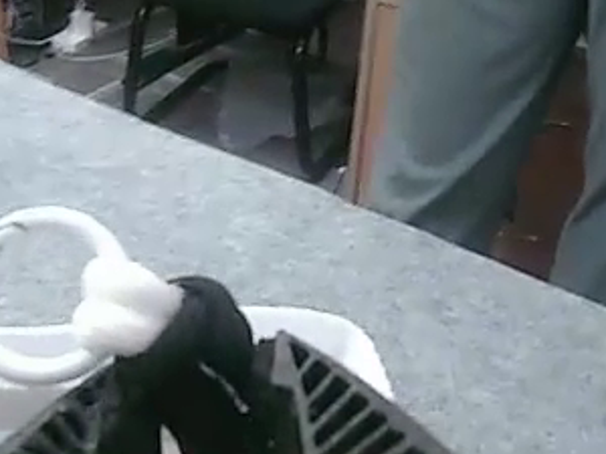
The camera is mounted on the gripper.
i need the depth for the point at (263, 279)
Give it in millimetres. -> The point at (263, 279) lies at roughly 512 mm from the camera.
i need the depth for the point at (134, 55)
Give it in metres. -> The point at (134, 55) appears at a camera distance of 1.837 m.
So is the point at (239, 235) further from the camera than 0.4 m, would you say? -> yes
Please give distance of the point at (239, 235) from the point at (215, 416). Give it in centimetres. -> The point at (239, 235) and the point at (215, 416) sit about 42.2 cm from each other.
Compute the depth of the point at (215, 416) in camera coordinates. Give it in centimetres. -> The z-distance from the camera to the point at (215, 416) is 12.2 cm.
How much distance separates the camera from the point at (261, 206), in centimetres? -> From the lens, the point at (261, 206) is about 56.4 cm away.
